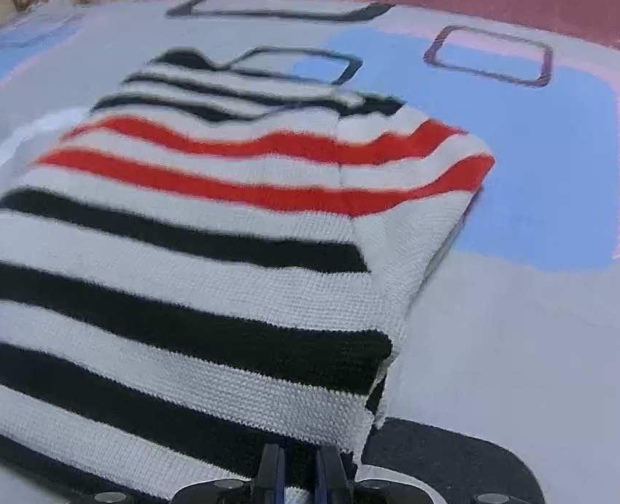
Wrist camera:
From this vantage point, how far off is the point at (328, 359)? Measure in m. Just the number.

0.156

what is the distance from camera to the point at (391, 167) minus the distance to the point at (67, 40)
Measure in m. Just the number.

-0.308

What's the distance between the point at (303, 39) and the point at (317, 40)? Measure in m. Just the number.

0.015

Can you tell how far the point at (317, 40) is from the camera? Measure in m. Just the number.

0.465

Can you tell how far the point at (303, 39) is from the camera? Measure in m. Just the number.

0.470

